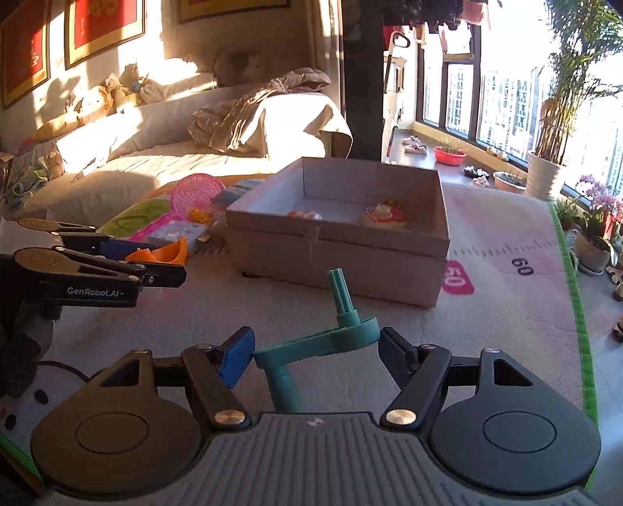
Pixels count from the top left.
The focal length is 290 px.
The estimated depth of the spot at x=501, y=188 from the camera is 1824 millimetres.
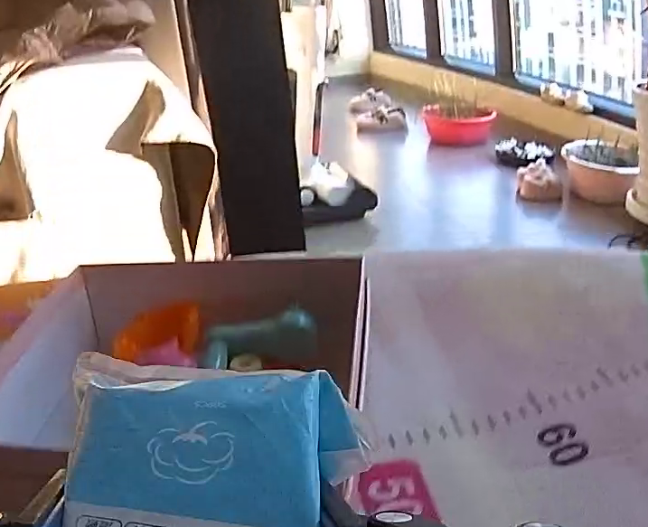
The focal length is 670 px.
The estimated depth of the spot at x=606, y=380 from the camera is 388 millimetres.
